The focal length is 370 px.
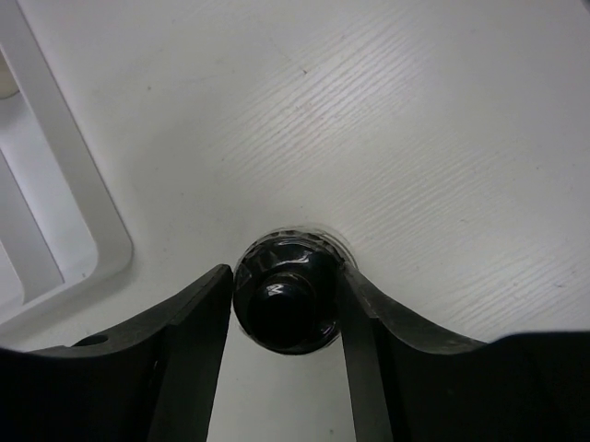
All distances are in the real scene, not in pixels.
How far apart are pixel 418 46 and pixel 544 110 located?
0.096 m

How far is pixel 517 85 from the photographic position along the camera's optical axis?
0.811ft

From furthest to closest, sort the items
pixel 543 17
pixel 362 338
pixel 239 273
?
pixel 543 17
pixel 239 273
pixel 362 338

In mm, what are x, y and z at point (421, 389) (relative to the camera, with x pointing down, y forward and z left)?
(23, 50, -17)

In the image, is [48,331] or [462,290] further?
[48,331]

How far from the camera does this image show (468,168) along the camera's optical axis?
25.2 cm

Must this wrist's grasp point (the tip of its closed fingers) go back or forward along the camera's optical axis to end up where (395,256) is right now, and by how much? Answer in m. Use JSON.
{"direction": "forward", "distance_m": 0.110}

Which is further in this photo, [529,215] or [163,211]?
[163,211]

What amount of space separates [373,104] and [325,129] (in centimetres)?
3.8

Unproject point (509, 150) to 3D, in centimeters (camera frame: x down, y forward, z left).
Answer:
(-5.0, 24.8, -14.6)

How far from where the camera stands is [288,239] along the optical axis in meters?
0.163

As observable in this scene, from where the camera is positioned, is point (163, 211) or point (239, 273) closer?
point (239, 273)

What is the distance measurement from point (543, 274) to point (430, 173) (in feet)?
0.336

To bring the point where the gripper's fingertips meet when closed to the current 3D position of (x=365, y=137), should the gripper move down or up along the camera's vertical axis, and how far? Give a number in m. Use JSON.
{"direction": "up", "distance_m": 0.081}

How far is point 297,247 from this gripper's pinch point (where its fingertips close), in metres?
0.015

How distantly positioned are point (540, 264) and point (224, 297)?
0.222 m

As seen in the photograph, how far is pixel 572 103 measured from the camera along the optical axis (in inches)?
9.55

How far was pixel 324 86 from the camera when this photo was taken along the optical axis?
0.872 ft

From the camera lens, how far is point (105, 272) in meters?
0.269

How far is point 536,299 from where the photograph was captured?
24.6cm

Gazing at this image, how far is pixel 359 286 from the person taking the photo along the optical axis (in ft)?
0.371

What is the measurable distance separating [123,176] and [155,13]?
0.131 m

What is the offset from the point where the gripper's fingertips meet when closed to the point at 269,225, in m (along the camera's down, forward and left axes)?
(-0.018, 0.123, 0.015)

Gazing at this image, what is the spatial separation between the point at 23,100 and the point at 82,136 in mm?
61

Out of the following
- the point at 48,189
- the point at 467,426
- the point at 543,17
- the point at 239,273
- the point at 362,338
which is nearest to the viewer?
the point at 467,426

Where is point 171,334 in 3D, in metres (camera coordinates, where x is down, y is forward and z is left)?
(0.025, 0.080, 0.028)

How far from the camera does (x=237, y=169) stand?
27.5 centimetres
